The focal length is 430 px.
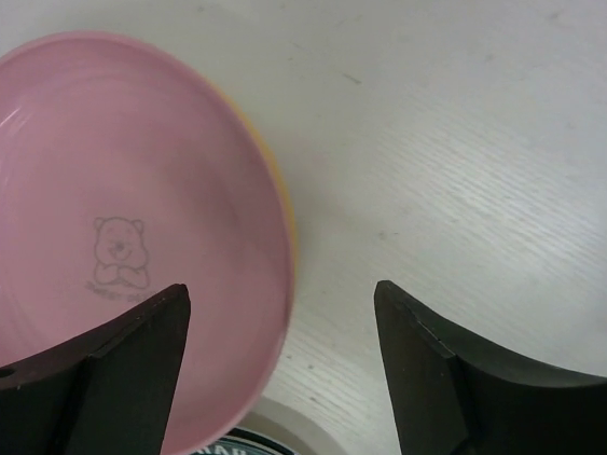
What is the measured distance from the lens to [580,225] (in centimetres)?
20.9

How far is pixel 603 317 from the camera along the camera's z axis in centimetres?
21.2

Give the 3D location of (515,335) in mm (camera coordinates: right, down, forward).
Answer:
(110, 56, 219)

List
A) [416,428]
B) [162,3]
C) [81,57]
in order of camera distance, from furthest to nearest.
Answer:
[162,3] > [81,57] > [416,428]

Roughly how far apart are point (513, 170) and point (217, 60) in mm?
160

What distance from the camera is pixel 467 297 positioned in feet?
0.723

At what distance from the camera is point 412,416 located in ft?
0.337

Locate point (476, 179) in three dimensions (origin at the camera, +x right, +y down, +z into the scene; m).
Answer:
(0.086, -0.024, 0.213)

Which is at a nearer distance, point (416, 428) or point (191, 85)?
point (416, 428)

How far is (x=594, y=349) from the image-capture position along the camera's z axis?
0.705 feet

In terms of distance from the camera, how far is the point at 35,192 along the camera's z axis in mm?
228

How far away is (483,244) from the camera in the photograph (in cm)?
21.6

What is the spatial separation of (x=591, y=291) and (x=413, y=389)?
16.0cm

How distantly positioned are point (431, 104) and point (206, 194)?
122mm

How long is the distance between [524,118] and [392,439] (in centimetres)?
18.2

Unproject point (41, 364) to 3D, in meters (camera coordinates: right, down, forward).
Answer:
(-0.050, 0.026, 0.079)

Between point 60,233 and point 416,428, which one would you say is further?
point 60,233

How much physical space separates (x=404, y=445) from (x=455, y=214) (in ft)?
0.437

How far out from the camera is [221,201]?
21.9 cm

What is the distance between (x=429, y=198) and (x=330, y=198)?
0.050 meters

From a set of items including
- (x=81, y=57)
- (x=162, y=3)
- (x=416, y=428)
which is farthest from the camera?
(x=162, y=3)

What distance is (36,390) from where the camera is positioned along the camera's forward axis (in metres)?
0.063

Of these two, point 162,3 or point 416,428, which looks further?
point 162,3
